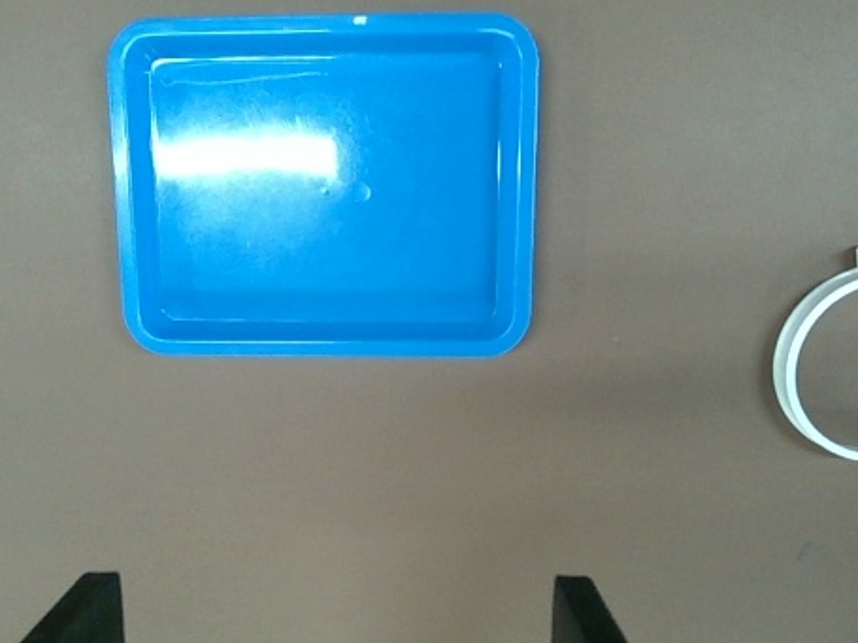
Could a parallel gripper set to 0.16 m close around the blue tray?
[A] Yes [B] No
[B]
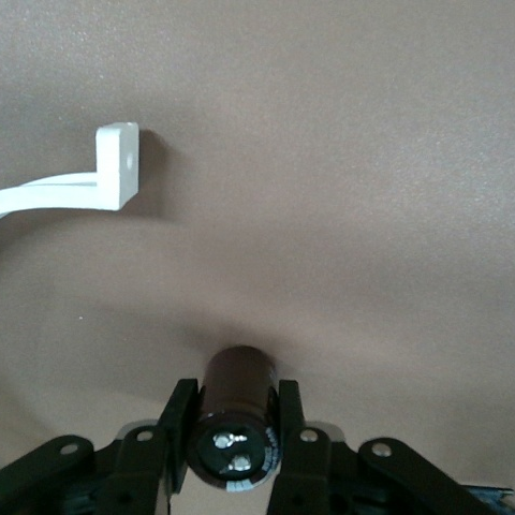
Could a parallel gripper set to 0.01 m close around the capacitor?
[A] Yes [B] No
[B]
